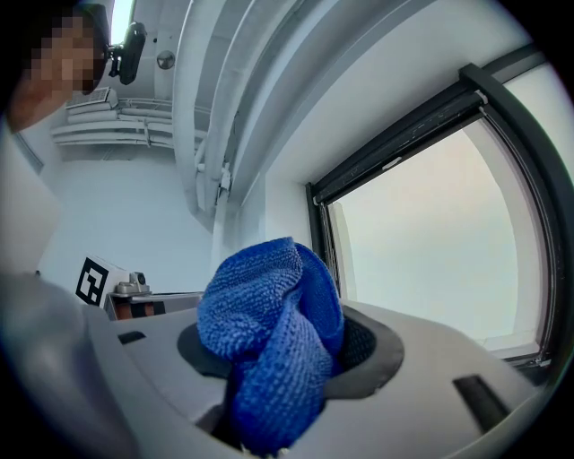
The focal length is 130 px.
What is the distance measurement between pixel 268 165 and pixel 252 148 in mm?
236

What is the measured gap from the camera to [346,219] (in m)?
0.660

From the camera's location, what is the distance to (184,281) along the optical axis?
119.3 cm

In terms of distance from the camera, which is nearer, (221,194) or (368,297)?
(368,297)

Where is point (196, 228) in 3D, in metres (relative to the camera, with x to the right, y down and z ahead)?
(-1.070, -0.020, 1.415)

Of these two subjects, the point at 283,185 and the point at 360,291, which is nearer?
the point at 360,291

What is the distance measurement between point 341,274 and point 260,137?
2.814ft

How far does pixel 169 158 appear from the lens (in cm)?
139.3

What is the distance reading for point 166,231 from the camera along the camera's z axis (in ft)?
3.988

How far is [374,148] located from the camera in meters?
0.456

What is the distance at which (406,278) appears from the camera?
1.281 feet

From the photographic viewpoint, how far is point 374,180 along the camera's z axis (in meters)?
0.534

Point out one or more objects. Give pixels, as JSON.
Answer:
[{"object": "blue cloth", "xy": [269, 344]}]

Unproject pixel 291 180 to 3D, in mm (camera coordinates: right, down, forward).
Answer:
(20, -279, 742)

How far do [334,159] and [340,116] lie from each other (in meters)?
0.226

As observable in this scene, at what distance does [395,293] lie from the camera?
0.417 metres

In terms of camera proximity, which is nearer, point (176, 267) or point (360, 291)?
point (360, 291)

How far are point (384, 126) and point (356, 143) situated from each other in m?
0.136
